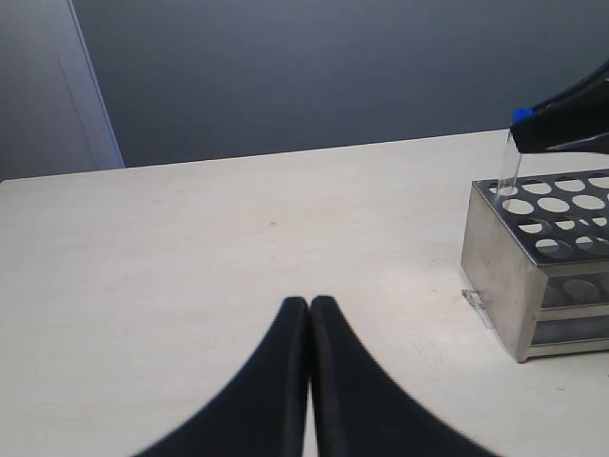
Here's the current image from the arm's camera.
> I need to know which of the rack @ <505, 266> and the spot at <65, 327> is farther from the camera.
the spot at <65, 327>
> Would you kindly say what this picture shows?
It shows a clear, blue-topped tube at a metal rack with round holes, on a mostly empty pale table with dark gripper fingers in view.
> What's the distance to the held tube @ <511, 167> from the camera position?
about 356 mm
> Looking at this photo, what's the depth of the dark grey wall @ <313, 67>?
about 964 mm
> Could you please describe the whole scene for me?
A pale tabletop stretches across most of the view, with a plain dark grey surface behind it. On the right stands a metallic rack with round holes in its top, and a dark gripper finger reaches in above it by a clear tube with a blue cap. Another dark, pointed shape rises from the bottom edge of the photo.
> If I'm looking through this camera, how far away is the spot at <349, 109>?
about 1020 mm
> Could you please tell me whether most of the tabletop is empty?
Yes, most of it is empty.
